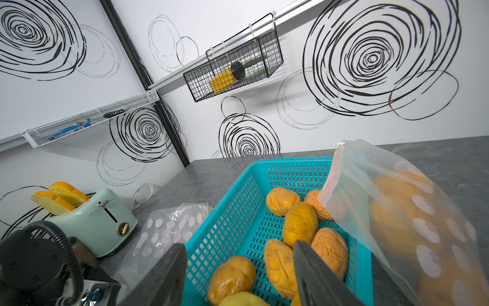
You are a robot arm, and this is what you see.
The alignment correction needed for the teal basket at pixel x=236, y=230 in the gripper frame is 9 millimetres to the left and 226 millimetres down.
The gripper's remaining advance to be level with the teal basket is 206 millimetres.
